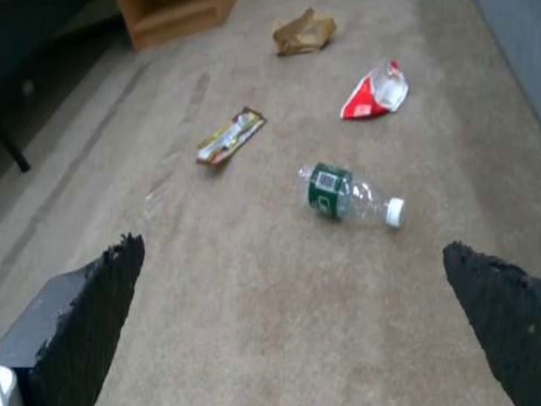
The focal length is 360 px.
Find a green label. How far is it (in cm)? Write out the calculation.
Pixel: (327, 178)
Edge pixels: (309, 184), (339, 193)
Span in pixels = √((339 − 309)² + (193 − 184)²) = 31 px
Actual span ≈ 5.1 cm
Distance from the camera = focal length × actual span / span in pixels = 360 × 5.1 / 31 = 59.2 cm
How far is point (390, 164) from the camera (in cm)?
65.2
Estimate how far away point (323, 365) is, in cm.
46.1
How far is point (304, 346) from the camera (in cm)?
48.5
